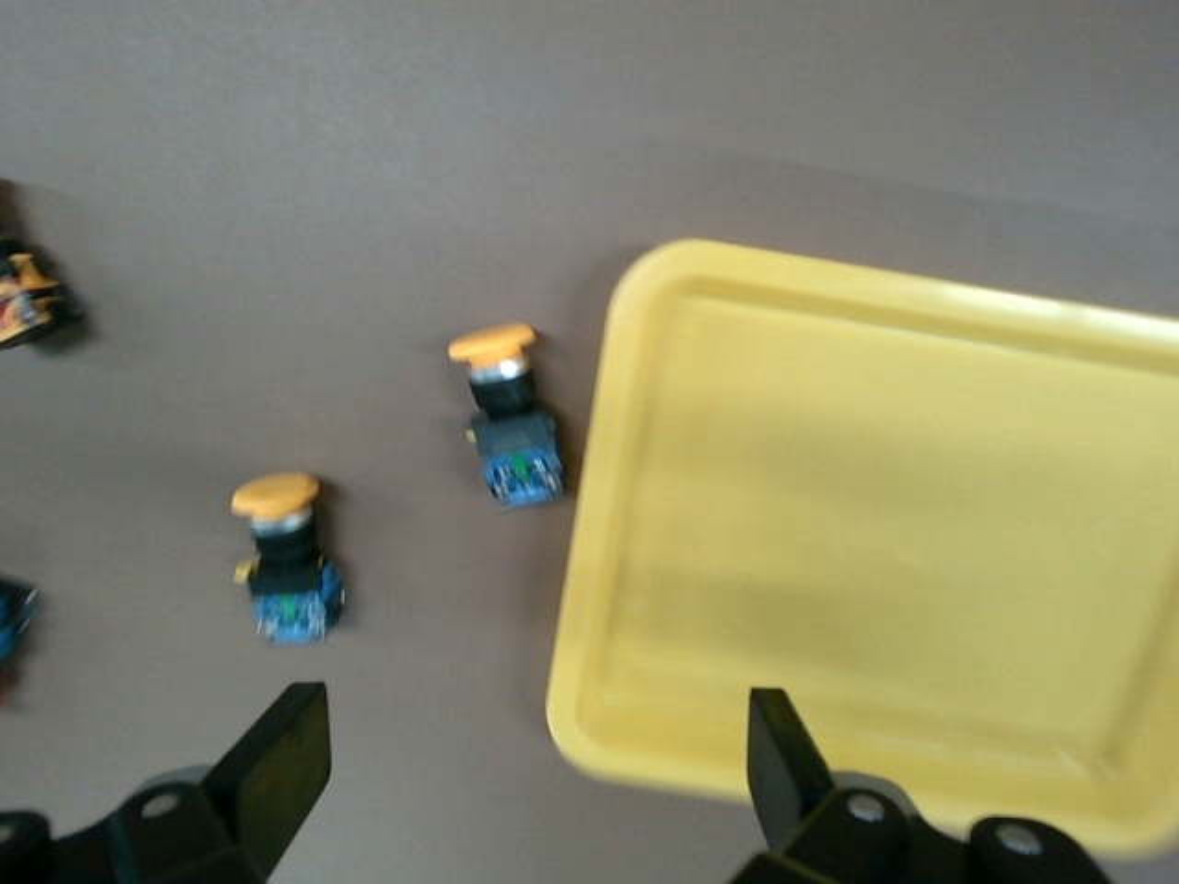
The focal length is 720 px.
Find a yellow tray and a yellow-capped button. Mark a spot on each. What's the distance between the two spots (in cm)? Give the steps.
Yellow tray: at (881, 496), depth ≈ 34.5 cm
Yellow-capped button: at (277, 496), depth ≈ 32.8 cm
Offset in the image plane ≈ 28.6 cm
Depth offset = 34.5 - 32.8 = 1.7 cm
Distance = √(offset in the image plane² + depth offset²) = √(28.6² + 1.7²) = 28.7 cm
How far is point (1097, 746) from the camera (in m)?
0.377
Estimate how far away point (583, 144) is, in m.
0.314
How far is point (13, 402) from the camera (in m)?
0.350
